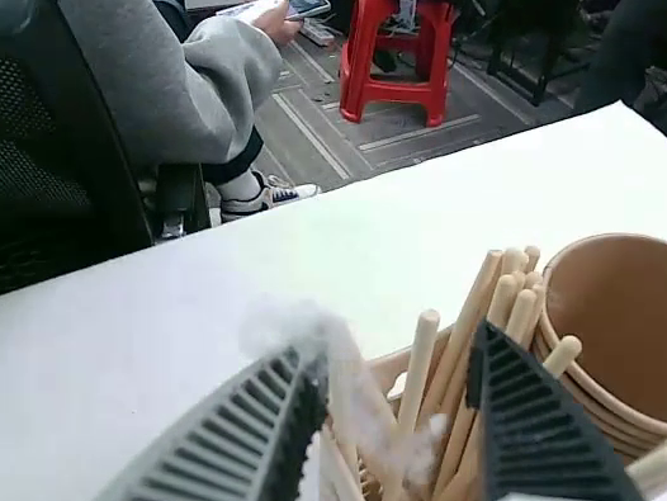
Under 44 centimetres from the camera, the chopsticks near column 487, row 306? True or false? True
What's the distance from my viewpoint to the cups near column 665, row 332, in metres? Approx. 0.209 metres
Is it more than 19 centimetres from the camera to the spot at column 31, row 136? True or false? True
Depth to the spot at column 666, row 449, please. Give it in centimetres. Approx. 14.0 centimetres
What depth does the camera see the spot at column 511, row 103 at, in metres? Approx. 2.024 metres
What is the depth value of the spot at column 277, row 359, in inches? Approx. 4.8 inches
